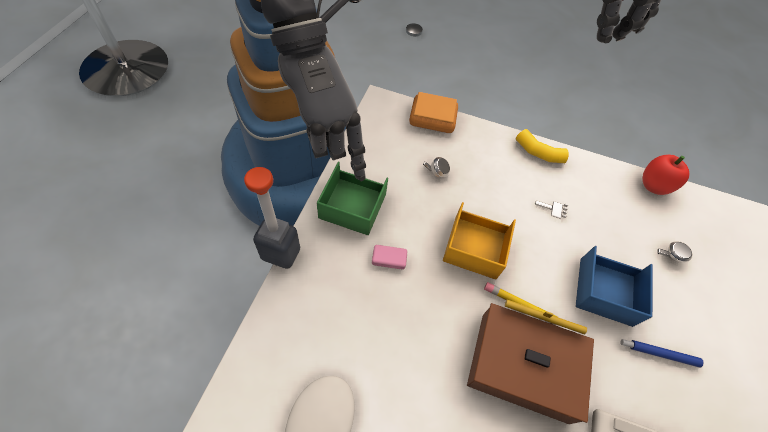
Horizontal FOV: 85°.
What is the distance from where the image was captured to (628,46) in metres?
2.357

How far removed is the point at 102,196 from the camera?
5.279 feet

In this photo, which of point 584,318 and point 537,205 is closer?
point 584,318

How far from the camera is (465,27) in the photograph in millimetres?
2330

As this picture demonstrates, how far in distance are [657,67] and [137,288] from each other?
2.676 m

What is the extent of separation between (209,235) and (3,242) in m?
0.696

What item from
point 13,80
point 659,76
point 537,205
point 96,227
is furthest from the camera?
point 659,76

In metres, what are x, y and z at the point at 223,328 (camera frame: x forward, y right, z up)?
(1.391, -0.528, -0.370)

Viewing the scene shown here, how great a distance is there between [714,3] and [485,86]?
1.811 m

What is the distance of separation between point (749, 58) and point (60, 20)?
368.4 centimetres

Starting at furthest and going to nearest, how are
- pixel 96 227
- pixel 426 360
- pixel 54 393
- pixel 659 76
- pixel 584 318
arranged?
pixel 659 76
pixel 96 227
pixel 54 393
pixel 584 318
pixel 426 360

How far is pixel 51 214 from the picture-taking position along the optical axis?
1.554 meters

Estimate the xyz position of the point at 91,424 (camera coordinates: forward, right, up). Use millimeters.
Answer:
(1222, -845, -603)

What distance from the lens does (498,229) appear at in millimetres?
786

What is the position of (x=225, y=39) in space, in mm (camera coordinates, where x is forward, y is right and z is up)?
(2124, -796, 887)

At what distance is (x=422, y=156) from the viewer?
877 mm

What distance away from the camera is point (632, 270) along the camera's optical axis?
29.58 inches

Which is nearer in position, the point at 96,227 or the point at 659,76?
the point at 96,227

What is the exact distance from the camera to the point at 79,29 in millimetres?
2078

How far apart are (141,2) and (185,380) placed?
1.986 meters

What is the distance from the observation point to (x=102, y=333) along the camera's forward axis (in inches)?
53.27

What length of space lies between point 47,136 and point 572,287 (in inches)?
79.79

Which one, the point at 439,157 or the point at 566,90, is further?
the point at 566,90
